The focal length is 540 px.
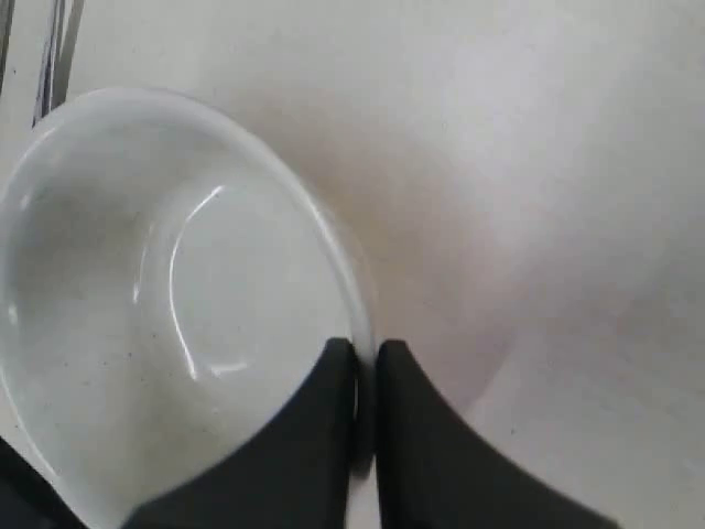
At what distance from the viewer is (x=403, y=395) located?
0.297 ft

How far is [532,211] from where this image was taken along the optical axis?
0.144 metres

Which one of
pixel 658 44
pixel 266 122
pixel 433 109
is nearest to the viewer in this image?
pixel 658 44

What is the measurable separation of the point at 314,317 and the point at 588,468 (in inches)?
3.49

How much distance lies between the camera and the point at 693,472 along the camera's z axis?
141mm

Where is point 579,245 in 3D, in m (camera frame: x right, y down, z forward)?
(0.059, 0.001, 0.141)

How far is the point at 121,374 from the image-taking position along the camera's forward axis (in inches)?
7.03

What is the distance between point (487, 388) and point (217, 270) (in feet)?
0.303

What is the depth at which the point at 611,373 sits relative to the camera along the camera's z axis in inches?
5.70

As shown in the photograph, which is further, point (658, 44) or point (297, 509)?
point (658, 44)

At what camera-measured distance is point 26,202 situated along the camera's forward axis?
15.4cm

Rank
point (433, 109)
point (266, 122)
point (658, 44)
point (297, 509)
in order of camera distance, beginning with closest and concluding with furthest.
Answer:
point (297, 509) < point (658, 44) < point (433, 109) < point (266, 122)

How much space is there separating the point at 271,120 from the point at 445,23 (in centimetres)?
6.1

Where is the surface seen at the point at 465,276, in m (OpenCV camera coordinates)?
(0.033, 0.010, 0.156)

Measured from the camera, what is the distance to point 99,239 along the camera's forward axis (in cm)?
17.2

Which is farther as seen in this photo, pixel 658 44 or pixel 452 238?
pixel 452 238

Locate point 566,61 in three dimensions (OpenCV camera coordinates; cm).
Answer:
(5.2, -4.4, 13.4)

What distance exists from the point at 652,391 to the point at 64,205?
17.0 cm

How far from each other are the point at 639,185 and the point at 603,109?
0.020 meters

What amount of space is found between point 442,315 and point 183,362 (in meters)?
0.090

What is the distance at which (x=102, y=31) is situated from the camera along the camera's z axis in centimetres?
19.5

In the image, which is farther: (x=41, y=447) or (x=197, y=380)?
(x=197, y=380)

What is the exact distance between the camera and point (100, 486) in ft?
0.522
